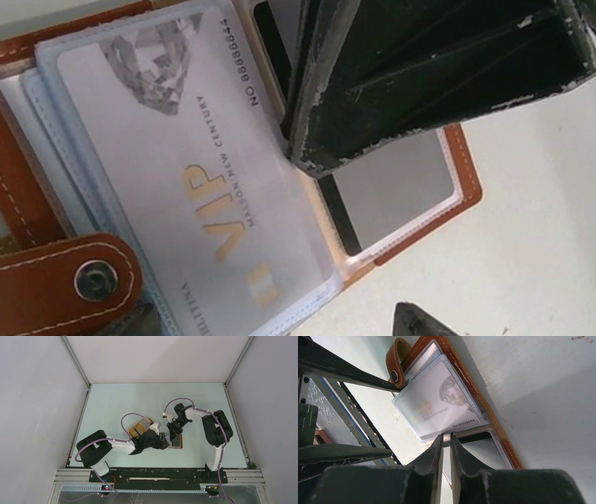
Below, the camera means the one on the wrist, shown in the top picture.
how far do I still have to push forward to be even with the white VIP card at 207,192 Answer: Looks like 28 mm.
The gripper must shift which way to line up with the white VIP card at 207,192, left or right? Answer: Left.
